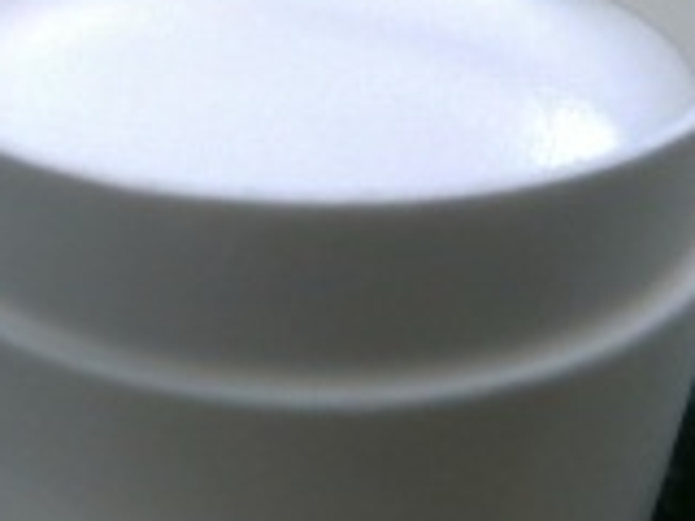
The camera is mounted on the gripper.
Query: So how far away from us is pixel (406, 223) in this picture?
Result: Depth: 1.9 inches.
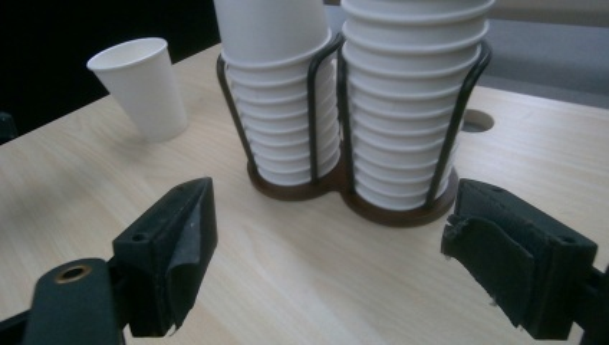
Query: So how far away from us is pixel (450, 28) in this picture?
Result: Depth: 6.6 inches.
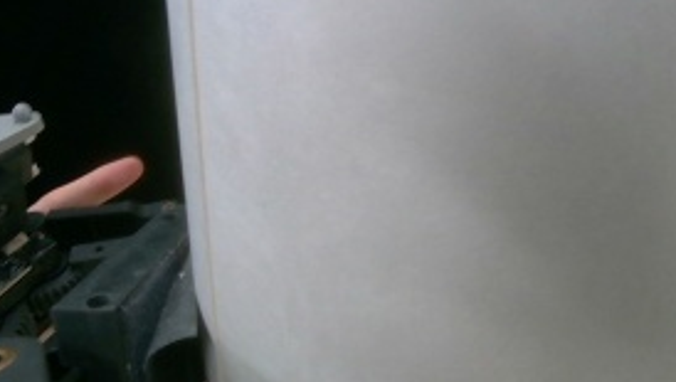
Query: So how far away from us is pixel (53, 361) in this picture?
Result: Depth: 2.7 inches.
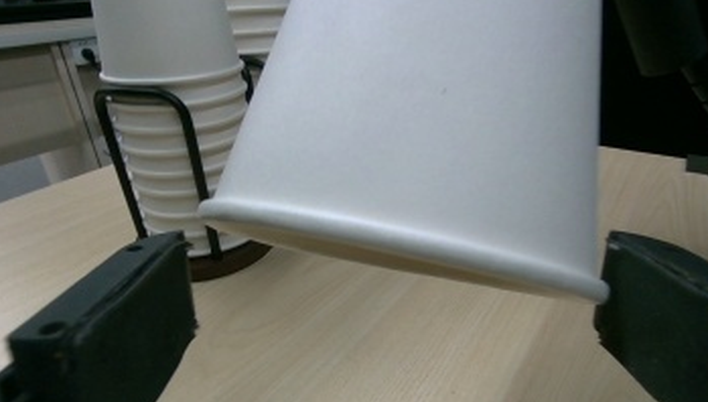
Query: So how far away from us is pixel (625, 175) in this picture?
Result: Depth: 16.6 inches.
